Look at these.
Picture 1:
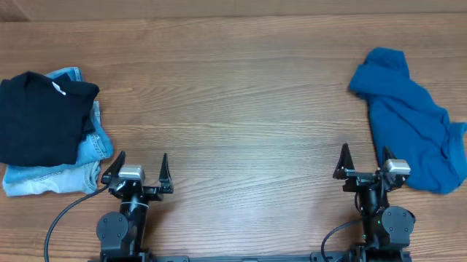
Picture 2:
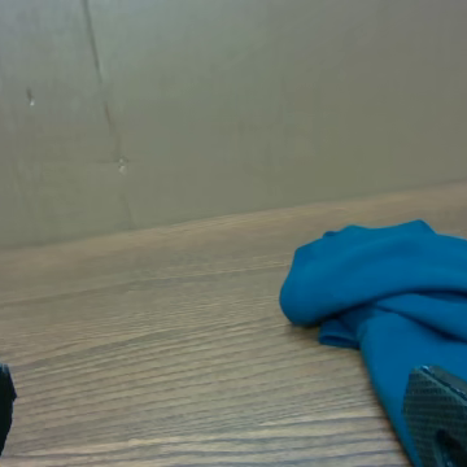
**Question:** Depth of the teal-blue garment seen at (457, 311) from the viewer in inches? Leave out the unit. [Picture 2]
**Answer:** 11

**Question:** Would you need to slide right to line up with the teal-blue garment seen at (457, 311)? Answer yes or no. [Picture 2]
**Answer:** Yes

